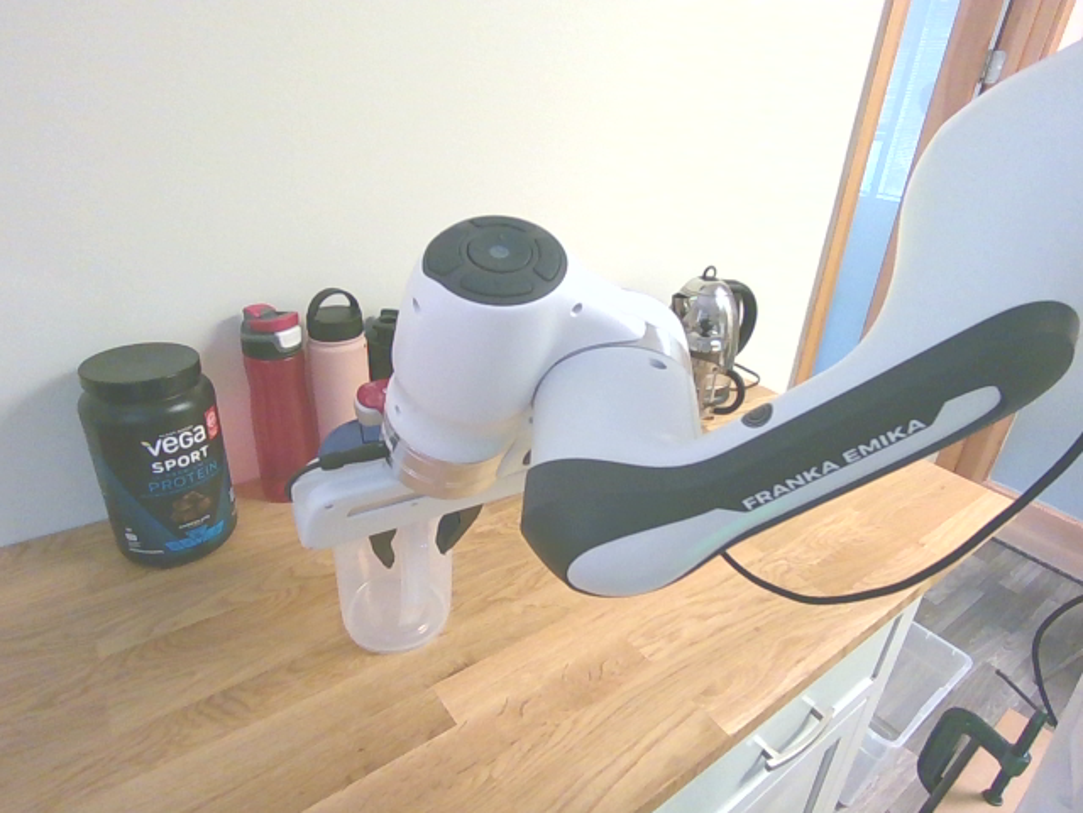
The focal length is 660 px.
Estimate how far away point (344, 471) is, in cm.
42.5
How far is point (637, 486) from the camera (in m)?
0.300
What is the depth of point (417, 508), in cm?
47.9
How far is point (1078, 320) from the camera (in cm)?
25.9
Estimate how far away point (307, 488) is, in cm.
42.3
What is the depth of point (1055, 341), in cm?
25.2
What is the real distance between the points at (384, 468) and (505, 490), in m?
0.111
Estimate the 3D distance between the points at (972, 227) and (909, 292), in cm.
3.2
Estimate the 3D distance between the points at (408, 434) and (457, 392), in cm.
6.3
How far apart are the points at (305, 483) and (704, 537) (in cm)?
25.1
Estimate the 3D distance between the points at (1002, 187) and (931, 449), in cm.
10.9
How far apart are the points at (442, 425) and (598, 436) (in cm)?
9.6
